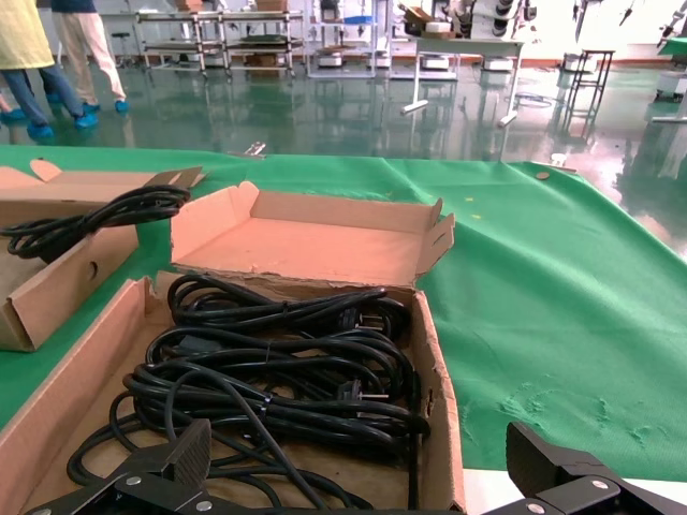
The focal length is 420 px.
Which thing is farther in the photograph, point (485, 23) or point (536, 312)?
point (485, 23)

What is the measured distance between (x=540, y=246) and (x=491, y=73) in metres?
4.408

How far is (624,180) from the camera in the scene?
2.266 metres

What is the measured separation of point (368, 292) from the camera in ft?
1.051

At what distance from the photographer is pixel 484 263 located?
1.442 ft

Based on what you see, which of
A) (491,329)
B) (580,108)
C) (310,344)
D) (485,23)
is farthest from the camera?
(580,108)

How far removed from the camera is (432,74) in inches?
158.23

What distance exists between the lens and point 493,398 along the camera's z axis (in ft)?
0.972

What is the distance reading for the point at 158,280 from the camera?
37.1cm

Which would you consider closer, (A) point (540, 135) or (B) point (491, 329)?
(B) point (491, 329)

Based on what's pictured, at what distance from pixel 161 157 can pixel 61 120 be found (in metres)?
3.417

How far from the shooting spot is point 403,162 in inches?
27.30

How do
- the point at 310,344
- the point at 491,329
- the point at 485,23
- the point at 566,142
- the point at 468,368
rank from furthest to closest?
the point at 566,142 → the point at 485,23 → the point at 491,329 → the point at 468,368 → the point at 310,344

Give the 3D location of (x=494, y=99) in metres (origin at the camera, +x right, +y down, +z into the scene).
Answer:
(1.262, -1.362, 3.552)

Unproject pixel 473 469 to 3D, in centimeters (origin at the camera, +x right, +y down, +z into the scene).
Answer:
(7.8, 12.8, 25.4)

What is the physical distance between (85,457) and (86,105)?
401.9 cm

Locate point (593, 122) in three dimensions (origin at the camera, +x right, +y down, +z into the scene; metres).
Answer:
(1.818, -1.005, 3.061)

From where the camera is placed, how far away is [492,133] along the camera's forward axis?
2.887 m

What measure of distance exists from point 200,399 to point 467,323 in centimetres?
22.2

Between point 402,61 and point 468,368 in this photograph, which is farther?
point 402,61

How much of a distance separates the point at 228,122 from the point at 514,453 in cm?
344.3

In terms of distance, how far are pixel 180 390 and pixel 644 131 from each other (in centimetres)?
356.7

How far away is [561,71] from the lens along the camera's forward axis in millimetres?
3934
